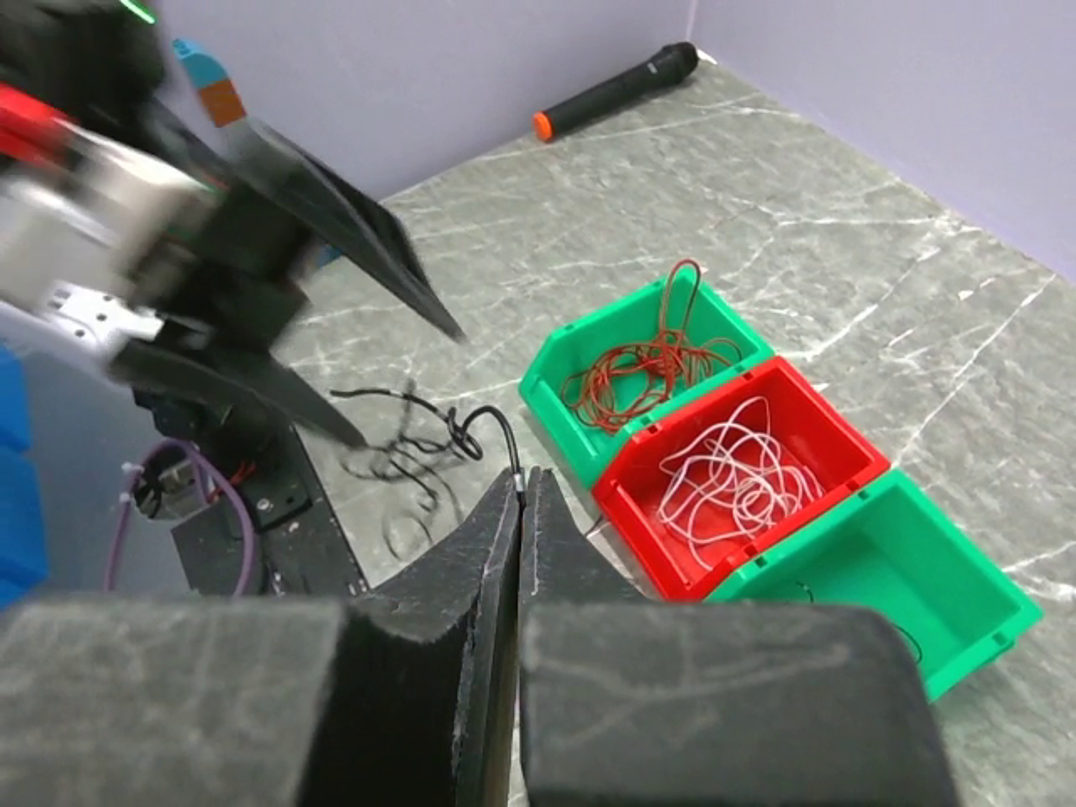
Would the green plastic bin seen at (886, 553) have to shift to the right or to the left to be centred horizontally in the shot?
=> left
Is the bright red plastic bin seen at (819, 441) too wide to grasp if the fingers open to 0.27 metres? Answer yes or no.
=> no
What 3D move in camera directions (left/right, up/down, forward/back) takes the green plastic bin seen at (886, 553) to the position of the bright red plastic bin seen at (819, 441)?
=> left: 0.046 metres, up: 0.084 metres, forward: 0.013 metres
